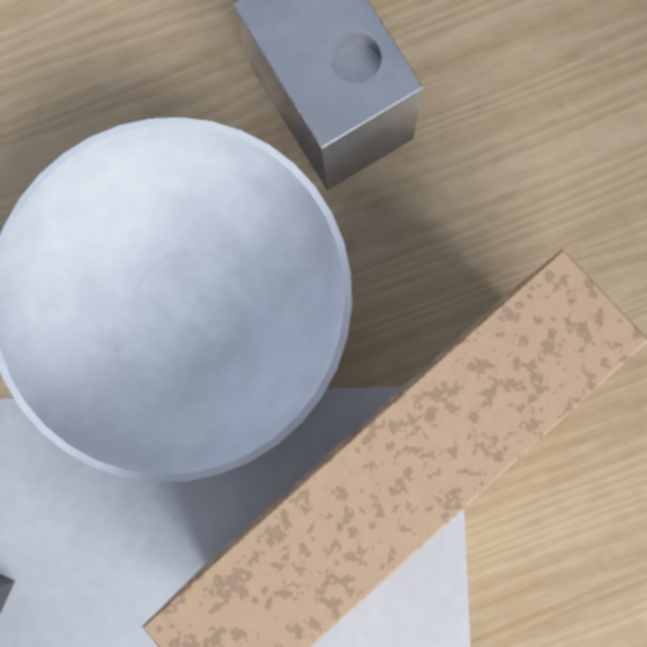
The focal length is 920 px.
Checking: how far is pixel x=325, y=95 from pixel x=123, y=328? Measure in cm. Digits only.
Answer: 14.5
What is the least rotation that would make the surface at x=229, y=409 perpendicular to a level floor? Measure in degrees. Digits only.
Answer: 48
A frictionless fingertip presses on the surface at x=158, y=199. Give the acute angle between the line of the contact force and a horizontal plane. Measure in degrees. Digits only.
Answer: 42
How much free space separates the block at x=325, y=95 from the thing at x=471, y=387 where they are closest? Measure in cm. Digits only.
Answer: 8.6
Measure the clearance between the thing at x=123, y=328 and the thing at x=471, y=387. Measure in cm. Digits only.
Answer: 1.7
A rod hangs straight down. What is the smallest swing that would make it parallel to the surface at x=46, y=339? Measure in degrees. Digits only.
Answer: 30
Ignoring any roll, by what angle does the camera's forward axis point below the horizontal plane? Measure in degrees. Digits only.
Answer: 84
